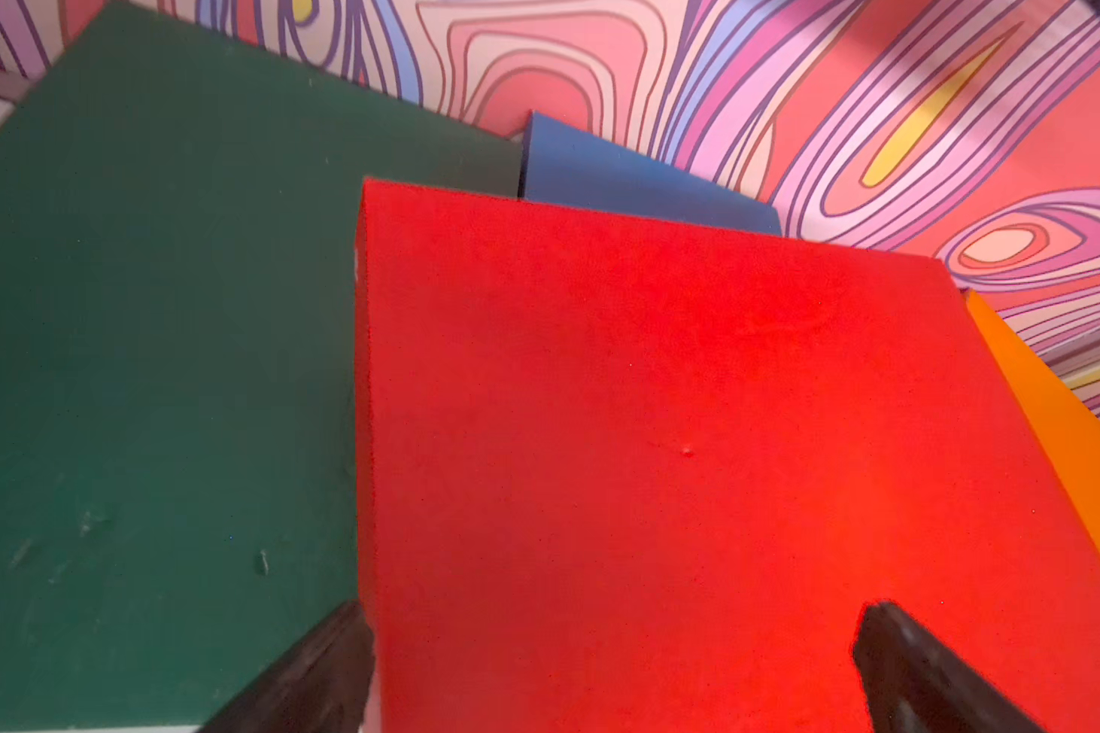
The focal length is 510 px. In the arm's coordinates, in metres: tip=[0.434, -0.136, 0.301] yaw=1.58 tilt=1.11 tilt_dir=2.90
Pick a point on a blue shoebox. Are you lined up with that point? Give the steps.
Blue shoebox: pixel (627, 174)
Spot straight below the gripper: (533, 650)
Gap right in the image ≈ 0.092 m
Gap up in the image ≈ 0.342 m
Image right, in the arm's axes = (cos(yaw), sin(yaw)) = (cos(1.58), sin(1.58)) = (-0.009, 1.000)
Image up, in the arm's axes = (-sin(yaw), cos(yaw)) = (-1.000, -0.009)
Move = gap right * image right + gap up * image up = 0.092 * (-0.009, 1.000) + 0.342 * (-1.000, -0.009) = (-0.343, 0.089) m
Goal = tip + move = (0.434, -0.136) + (-0.343, 0.089) = (0.091, -0.047) m
Distance to move = sqrt((-0.343)^2 + 0.089^2) = 0.354 m
Lined up (within 0.02 m)? 0.354 >= 0.02, so no
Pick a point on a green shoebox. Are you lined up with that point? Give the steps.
Green shoebox: pixel (120, 370)
Spot straight below the gripper: (533, 650)
Gap right in the image ≈ -0.156 m
Gap up in the image ≈ 0.103 m
Image right, in the arm's axes = (cos(yaw), sin(yaw)) = (cos(1.58), sin(1.58)) = (-0.009, 1.000)
Image up, in the arm's axes = (-sin(yaw), cos(yaw)) = (-1.000, -0.009)
Move = gap right * image right + gap up * image up = -0.156 * (-0.009, 1.000) + 0.103 * (-1.000, -0.009) = (-0.102, -0.157) m
Goal = tip + move = (0.434, -0.136) + (-0.102, -0.157) = (0.332, -0.293) m
Distance to move = sqrt((-0.102)^2 + (-0.157)^2) = 0.187 m
Lined up (within 0.02 m)? 0.187 >= 0.02, so no
